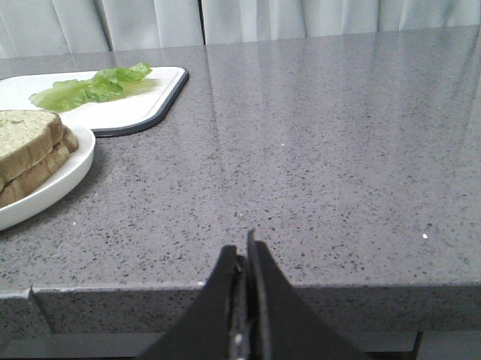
Turn this picture through a full turn: is the lettuce then on the left or right of it? Left.
Which way should the lettuce slide to get closer to the centre of the photo, right or left? Right.
Which way, left or right, should the plate located at x=74, y=170 be pushed, as seen from the camera, to bring it to the middle of the picture? Right.
Where would you grab the plate located at x=74, y=170, its right or left side, to pull it out toward the nearest side edge of the image? Left.
